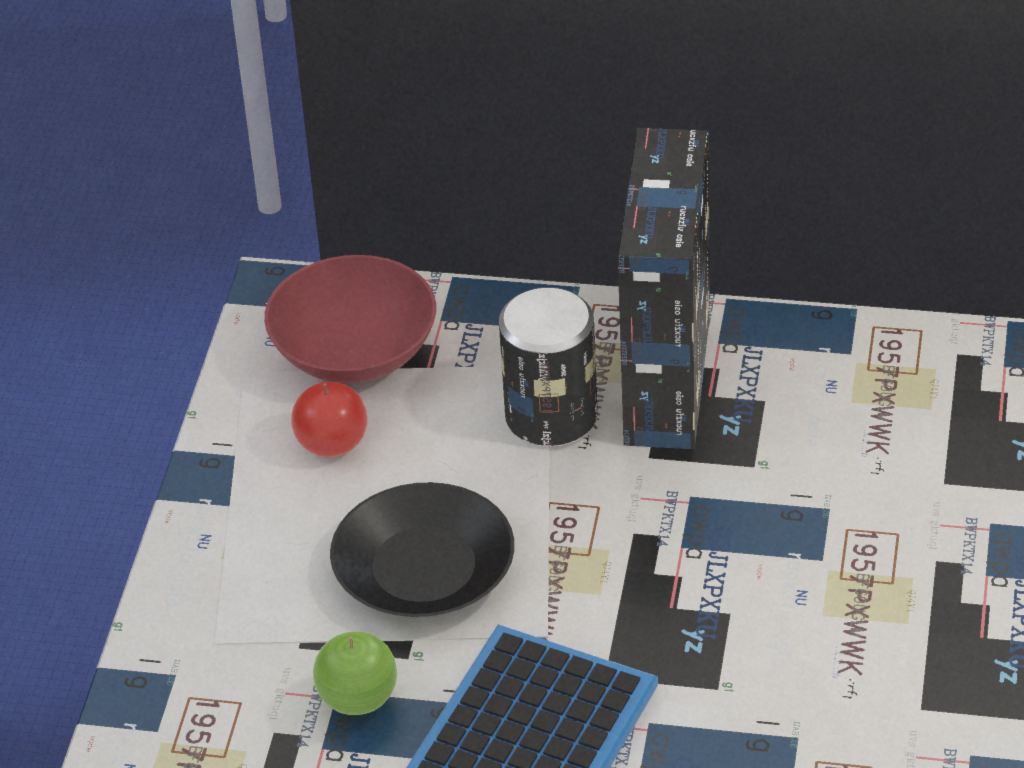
Input: How far off is the bowl at <350, 317> from whoever took this picture? (in metres) Leave out the unit.
Output: 2.61
Input: The point at <243, 742>: more than 4 metres from the lens or not? True or false?
Output: False
Input: Camera-to-can at <548, 366> range? (in metres) Leave out the unit.
Output: 2.43
